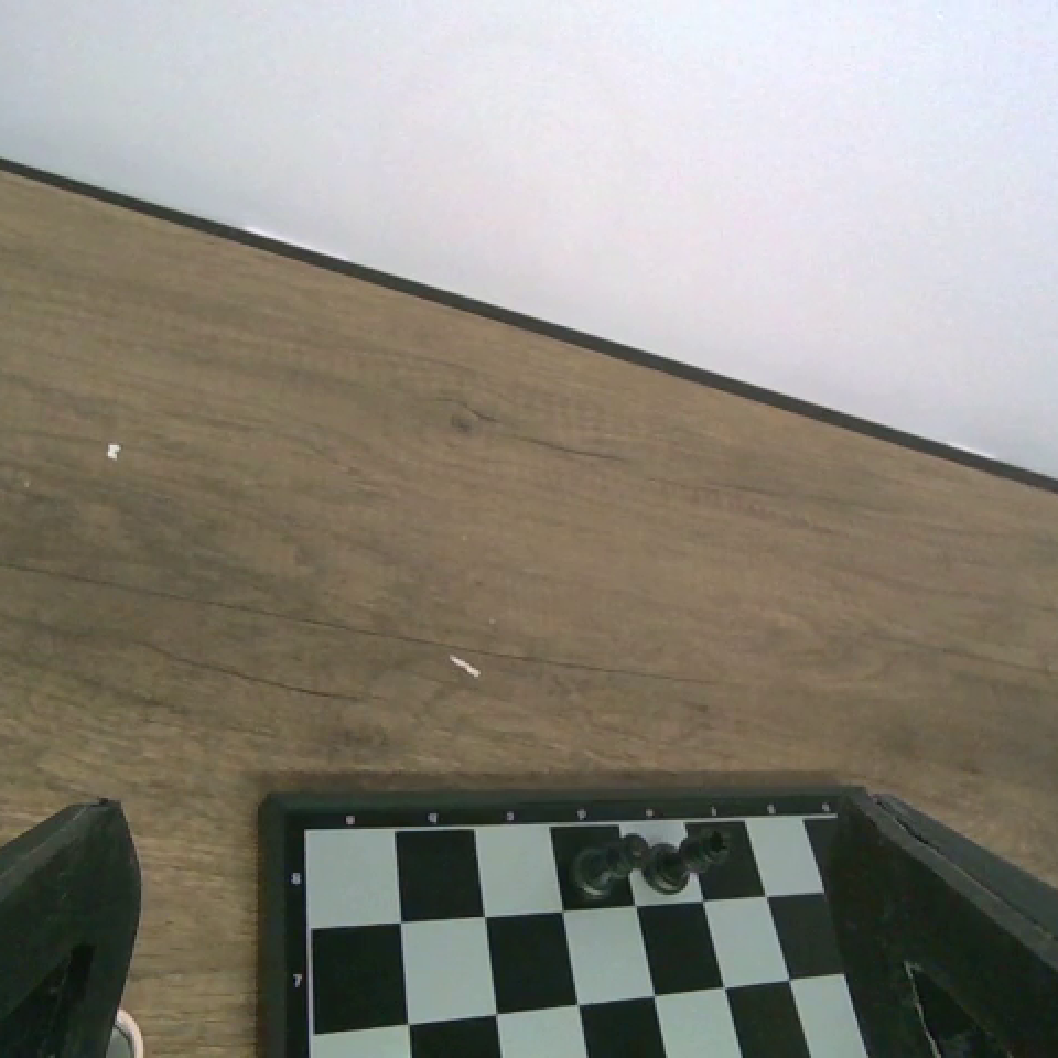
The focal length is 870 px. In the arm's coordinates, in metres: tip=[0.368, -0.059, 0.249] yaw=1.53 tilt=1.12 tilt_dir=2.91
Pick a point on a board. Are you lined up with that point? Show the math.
Board: pixel (433, 931)
Going straight down, the gripper lands: below the picture
Offset right in the picture ≈ 0.065 m
Offset up in the picture ≈ 0.043 m
Picture right, in the arm's axes = (cos(yaw), sin(yaw)) = (cos(1.53), sin(1.53)) = (0.041, 0.999)
Picture up, in the arm's axes = (-sin(yaw), cos(yaw)) = (-0.999, 0.041)
Move = offset right · picture right + offset up · picture up = 0.065 · (0.041, 0.999) + 0.043 · (-0.999, 0.041) = (-0.040, 0.067) m
Target = tip + move = (0.368, -0.059) + (-0.040, 0.067) = (0.328, 0.008) m
Distance to move = √((-0.040)² + 0.067²) = 0.078 m
Lined up (within 0.02 m)? 0.078 ≥ 0.02, so no
